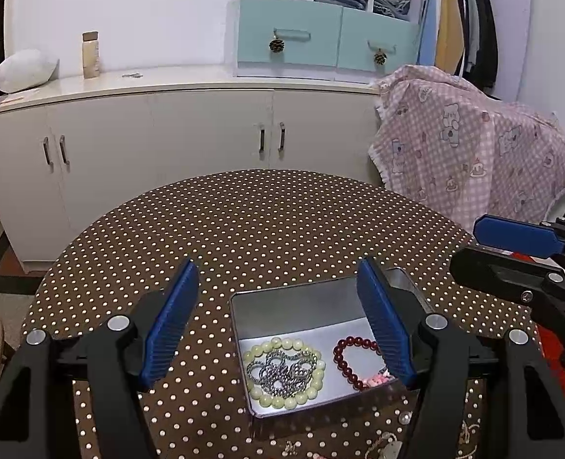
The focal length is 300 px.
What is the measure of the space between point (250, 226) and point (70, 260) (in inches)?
8.90

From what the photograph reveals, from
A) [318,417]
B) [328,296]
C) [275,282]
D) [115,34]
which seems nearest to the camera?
[318,417]

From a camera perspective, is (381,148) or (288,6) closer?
(288,6)

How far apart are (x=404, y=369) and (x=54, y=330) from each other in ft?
0.940

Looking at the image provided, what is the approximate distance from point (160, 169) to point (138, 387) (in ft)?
3.170

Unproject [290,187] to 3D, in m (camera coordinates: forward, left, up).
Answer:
(0.464, -0.012, 0.064)

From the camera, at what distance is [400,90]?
3.095 feet

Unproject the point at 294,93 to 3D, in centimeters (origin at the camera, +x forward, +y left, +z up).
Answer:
(90.3, -3.8, 43.3)

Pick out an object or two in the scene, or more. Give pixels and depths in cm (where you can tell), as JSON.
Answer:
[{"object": "brown polka-dot table", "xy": [276, 221], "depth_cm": 39.3}, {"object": "dark red bead bracelet", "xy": [349, 362]}, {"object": "pale green bead bracelet", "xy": [283, 394]}, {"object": "silver chain", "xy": [283, 369]}, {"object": "pink checked cloth", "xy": [467, 147], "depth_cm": 73.2}, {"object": "white cabinet", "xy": [178, 128], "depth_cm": 86.8}]

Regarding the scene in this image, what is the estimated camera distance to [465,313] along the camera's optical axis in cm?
27.7

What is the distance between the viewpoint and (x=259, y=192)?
444 millimetres

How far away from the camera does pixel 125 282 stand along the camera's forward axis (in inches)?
10.96

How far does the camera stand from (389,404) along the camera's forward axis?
201 millimetres

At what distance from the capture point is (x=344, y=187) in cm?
47.7

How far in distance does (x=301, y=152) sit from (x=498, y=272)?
97.9cm

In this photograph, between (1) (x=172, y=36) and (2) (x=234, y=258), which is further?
(1) (x=172, y=36)

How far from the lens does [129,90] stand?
757 mm

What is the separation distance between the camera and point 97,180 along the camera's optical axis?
883 mm
